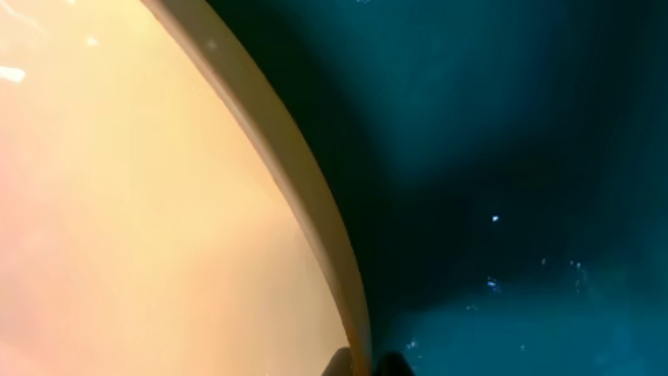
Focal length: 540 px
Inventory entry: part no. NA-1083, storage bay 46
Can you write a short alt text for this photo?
Close-up of a pale, curved-rimmed object at a dark gripper's tips, against a shiny teal background.
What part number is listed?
The part number listed is NA-1083.
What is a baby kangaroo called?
A joey
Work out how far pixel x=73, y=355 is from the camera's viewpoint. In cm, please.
13.1 cm.
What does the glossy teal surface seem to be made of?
It looks like smooth, shiny plastic, though the photo doesn't make that certain.
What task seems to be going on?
The gripper seems to be grasping or releasing a pale round object by its rim.
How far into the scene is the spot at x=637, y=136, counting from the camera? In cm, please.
7.9 cm.
